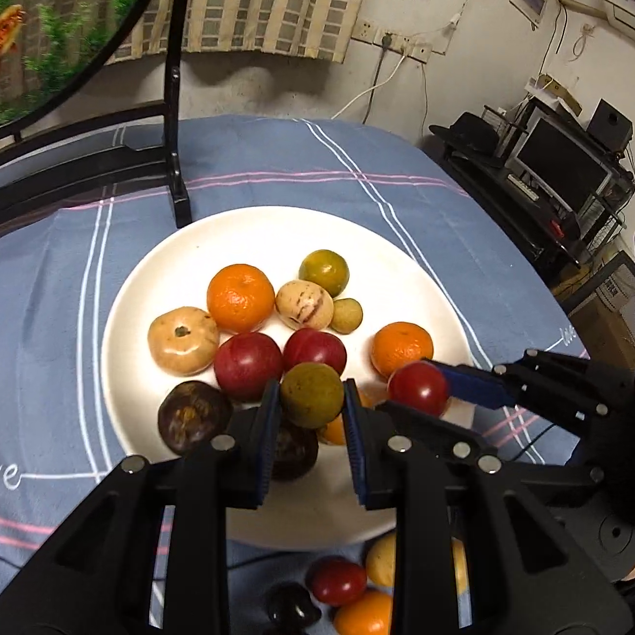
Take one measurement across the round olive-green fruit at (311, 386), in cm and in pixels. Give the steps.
Actual span ≈ 2.6 cm
Edges: (308, 362), (317, 428)
Apparent span = sqrt((317 - 308)^2 + (428 - 362)^2) = 67 px
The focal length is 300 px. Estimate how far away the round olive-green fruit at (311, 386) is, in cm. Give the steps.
Depth = focal length * actual span / apparent span = 300 * 2.6 / 67 = 11.6 cm
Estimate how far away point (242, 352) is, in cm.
15.6
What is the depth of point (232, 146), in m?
0.351
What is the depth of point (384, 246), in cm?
25.7
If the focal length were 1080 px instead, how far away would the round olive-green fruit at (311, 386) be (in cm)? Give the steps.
Depth = focal length * actual span / apparent span = 1080 * 2.6 / 67 = 41.9 cm
